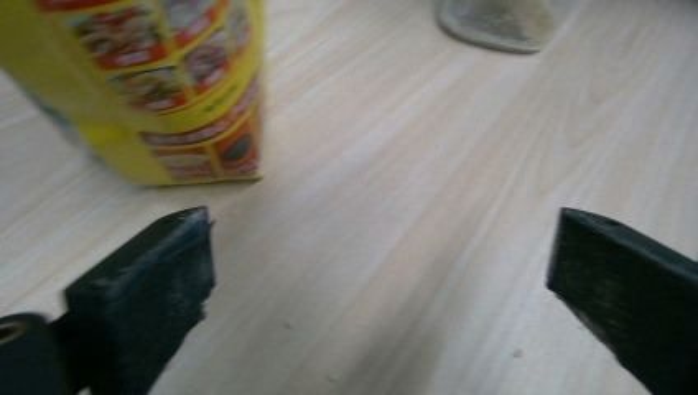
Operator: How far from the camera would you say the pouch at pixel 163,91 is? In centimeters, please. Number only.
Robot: 8.7
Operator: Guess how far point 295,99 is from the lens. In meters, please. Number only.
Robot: 0.177
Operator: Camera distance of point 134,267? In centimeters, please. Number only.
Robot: 6.2
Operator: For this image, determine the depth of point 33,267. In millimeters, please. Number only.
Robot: 123
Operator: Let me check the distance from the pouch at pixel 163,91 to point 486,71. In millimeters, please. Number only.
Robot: 178
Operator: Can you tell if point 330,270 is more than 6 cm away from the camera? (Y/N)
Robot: Y
